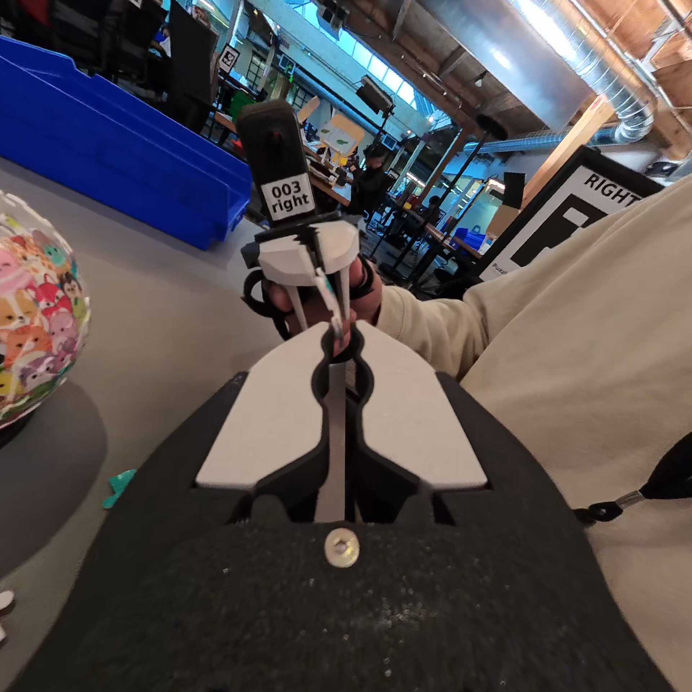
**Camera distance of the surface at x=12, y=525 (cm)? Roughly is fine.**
~14 centimeters.

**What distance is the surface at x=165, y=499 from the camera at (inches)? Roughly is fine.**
~2 inches.

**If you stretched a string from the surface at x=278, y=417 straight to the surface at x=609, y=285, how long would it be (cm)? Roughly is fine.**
~34 centimeters.

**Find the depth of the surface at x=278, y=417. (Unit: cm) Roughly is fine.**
~8 centimeters.

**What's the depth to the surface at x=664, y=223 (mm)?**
~262 millimeters.

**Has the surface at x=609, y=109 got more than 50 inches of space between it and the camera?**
Yes.

